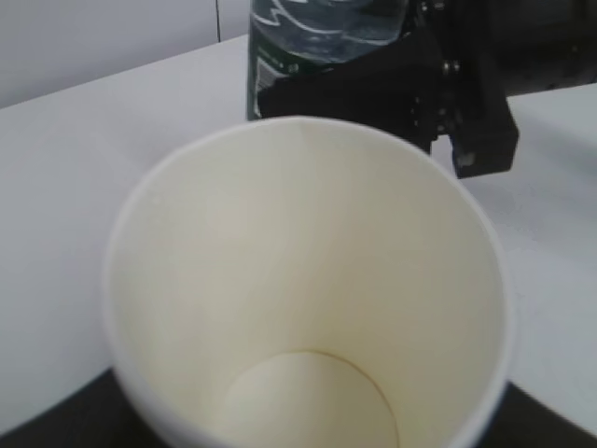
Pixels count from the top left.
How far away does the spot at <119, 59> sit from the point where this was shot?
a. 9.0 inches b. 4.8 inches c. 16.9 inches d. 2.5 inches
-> c
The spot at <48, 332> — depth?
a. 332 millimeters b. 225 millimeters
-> b
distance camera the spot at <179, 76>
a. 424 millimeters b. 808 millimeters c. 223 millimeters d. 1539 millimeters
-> a
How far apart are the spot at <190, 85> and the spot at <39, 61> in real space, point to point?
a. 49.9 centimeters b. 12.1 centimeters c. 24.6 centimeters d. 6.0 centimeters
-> b
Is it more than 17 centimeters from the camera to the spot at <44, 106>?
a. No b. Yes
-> b
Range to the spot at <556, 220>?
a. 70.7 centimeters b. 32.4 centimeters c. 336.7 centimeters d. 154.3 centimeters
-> b
